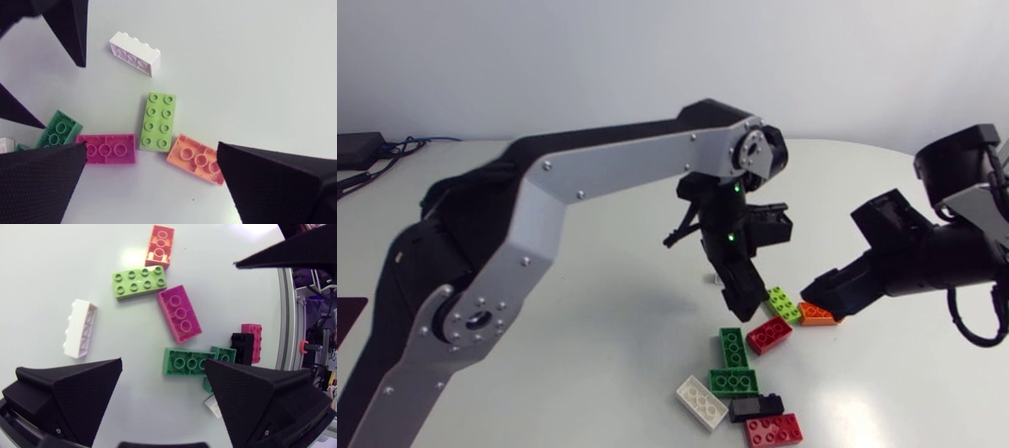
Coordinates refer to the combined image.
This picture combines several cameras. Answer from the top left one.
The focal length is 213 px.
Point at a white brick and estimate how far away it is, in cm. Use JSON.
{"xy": [135, 54], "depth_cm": 23.9}
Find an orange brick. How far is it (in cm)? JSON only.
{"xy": [192, 158], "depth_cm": 20.4}
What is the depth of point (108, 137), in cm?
21.3
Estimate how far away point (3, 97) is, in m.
0.117
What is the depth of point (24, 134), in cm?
23.6
